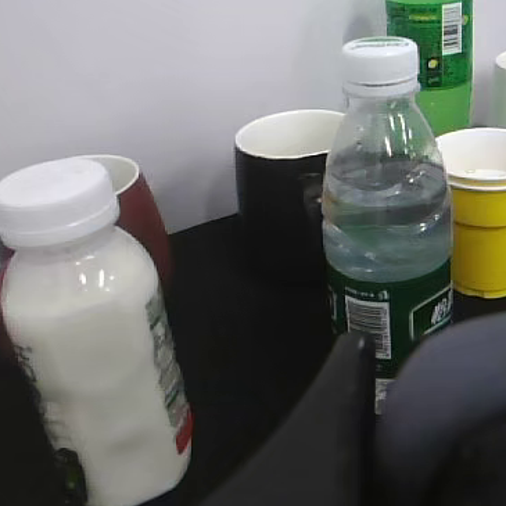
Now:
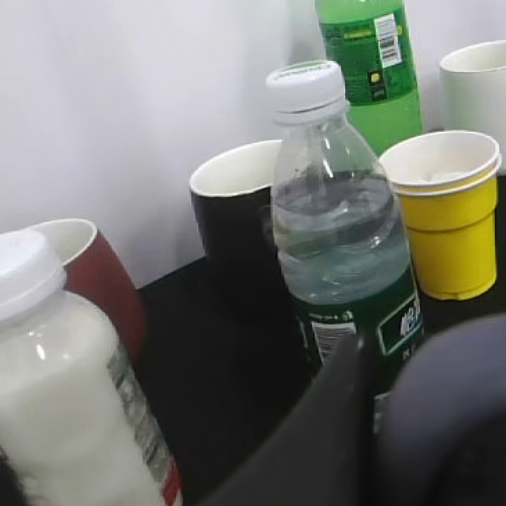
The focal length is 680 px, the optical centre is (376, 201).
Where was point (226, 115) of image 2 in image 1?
[278, 78]
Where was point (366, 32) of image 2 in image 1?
[432, 17]
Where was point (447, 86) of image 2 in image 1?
[499, 84]
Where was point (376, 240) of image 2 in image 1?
[422, 226]
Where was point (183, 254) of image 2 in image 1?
[214, 208]
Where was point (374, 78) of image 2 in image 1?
[432, 64]
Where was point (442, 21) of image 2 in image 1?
[504, 18]
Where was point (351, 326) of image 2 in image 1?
[385, 306]
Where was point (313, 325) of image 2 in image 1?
[347, 299]
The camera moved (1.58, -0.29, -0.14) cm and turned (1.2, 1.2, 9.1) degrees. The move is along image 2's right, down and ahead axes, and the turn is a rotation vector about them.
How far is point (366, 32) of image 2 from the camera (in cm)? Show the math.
Same point in image 1: (432, 17)
Lens distortion: small
Without the rotation = (432, 17) rotated by (-1.2, -1.2, -9.1) degrees = (389, 27)
Parallax in x = 389 − 366 = 23 px
Pixels from centre = 389 − 376 = 13 px
Depth = (focal length × move right − pixels from centre × move ahead) ÷ parallax = (680 × 1.58 − 13 × (-0.14)) ÷ 23 = (1074.4 − (-1.82)) ÷ 23 = 1076.22 ÷ 23 = 46.8 cm
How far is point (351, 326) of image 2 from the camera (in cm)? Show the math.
Same point in image 1: (385, 306)
Lens distortion: small
Without the rotation = (385, 306) rotated by (-1.2, -1.2, -9.1) degrees = (388, 319)
Parallax in x = 388 − 351 = 37 px
Pixels from centre = 388 − 376 = 12 px
Depth = (focal length × move right − pixels from centre × move ahead) ÷ parallax = (680 × 1.58 − 12 × (-0.14)) ÷ 37 = (1074.4 − (-1.68)) ÷ 37 = 1076.08 ÷ 37 = 29.1 cm
